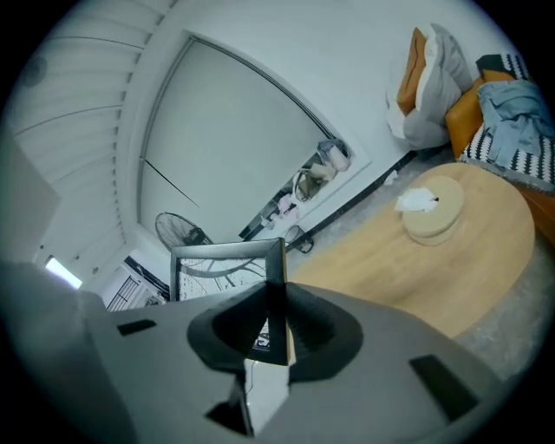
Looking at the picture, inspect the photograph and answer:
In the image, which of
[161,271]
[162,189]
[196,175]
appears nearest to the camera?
[196,175]

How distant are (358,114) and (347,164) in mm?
428

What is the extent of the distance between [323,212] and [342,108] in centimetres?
95.2

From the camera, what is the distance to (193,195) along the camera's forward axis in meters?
1.63

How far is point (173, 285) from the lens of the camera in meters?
0.13

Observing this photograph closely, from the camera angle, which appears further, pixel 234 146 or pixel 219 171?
pixel 219 171

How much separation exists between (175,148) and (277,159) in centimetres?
130.0

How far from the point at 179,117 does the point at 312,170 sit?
162.2 cm

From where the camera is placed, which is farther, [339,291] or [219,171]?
[219,171]

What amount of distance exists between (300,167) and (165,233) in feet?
4.81

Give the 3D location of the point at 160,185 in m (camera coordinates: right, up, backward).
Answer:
(-1.757, 0.537, -1.584)

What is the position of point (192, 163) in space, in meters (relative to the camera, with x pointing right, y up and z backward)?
(-1.019, 0.698, -1.377)

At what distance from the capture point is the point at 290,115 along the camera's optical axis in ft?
3.46

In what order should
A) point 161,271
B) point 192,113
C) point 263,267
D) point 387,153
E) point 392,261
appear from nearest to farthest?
1. point 263,267
2. point 392,261
3. point 387,153
4. point 192,113
5. point 161,271

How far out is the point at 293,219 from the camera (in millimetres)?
1409

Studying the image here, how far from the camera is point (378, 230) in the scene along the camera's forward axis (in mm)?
423

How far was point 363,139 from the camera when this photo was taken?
87.2 centimetres

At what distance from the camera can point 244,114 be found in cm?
106.6

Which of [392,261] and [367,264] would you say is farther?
[367,264]

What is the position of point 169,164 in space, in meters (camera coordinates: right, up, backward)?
(-1.433, 0.754, -1.397)

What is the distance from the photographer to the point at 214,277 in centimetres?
12.4

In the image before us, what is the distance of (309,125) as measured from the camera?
1.09 meters

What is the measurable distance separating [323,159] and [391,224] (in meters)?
1.00
